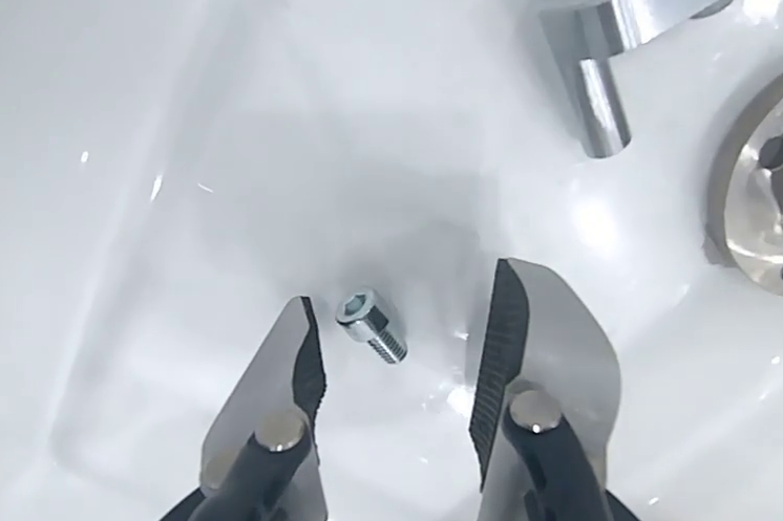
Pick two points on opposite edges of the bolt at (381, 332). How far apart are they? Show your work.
Actual size ~ 2.2 cm
Endpoints: (347, 298), (405, 355)
Size in pixels = sqrt((405 - 347)**2 + (355 - 298)**2) = 81 px
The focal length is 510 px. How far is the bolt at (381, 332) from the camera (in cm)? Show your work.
Distance from the camera = focal length * actual size / size in pixels = 510 * 2.2 / 81 = 13.9 cm
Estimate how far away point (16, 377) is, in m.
0.15
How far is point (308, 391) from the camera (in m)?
0.10
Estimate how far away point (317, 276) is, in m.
0.13
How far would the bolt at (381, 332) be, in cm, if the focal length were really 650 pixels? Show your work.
Distance from the camera = focal length * actual size / size in pixels = 650 * 2.2 / 81 = 17.7 cm
